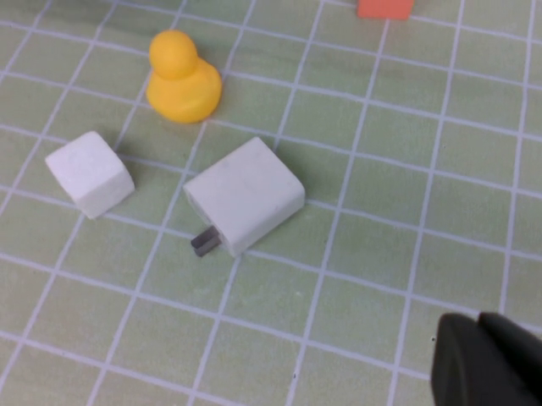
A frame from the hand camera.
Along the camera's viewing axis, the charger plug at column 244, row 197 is 28.5 centimeters out.
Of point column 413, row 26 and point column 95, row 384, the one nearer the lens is point column 95, row 384.
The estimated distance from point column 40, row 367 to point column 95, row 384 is 3.2 centimeters.
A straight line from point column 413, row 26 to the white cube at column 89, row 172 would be 25.5 centimeters long.
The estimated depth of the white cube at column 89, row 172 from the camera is 29.4 centimeters.
